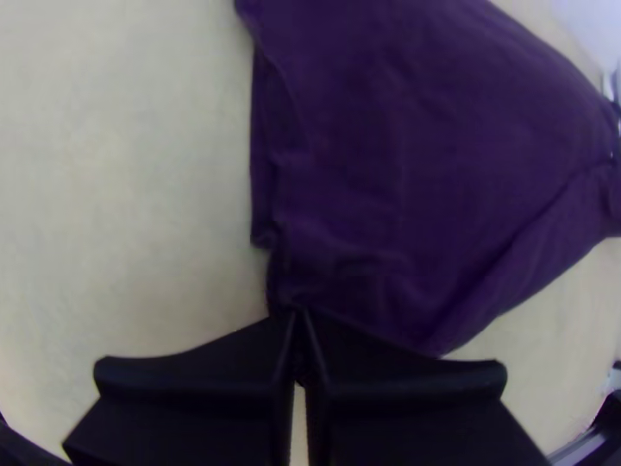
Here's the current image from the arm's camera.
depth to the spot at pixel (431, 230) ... 14.1 cm
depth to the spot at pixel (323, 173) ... 12.6 cm
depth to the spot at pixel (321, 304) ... 12.4 cm
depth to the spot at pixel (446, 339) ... 13.8 cm
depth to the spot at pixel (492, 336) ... 16.4 cm
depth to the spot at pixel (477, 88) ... 15.2 cm
